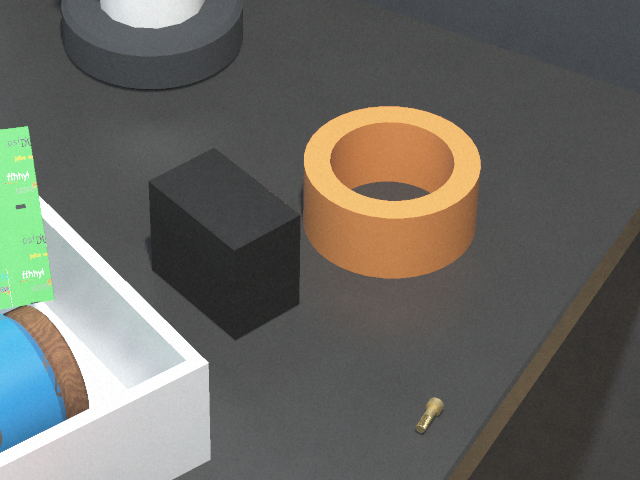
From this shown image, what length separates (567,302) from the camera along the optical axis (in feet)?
4.662

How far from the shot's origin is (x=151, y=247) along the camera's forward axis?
1.423 metres

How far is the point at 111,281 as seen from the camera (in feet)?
4.321

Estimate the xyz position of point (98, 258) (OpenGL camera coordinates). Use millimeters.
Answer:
(-125, -10, -1331)

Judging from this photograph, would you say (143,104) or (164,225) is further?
(143,104)

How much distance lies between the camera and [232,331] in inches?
54.66

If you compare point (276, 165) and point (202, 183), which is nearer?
point (202, 183)

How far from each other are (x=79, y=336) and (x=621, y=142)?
0.389 m

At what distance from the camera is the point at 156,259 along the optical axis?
56.10 inches

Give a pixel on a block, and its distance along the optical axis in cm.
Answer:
[225,242], 134.9 cm

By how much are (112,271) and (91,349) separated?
72 millimetres

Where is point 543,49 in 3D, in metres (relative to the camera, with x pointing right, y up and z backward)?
(0.151, 0.129, -1.595)

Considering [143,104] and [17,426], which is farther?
[143,104]

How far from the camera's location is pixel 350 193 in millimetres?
1419

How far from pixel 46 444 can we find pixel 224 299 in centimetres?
19.2

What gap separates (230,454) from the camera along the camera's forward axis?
132.2 centimetres

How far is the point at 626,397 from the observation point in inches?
68.92

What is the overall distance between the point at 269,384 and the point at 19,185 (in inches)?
7.43
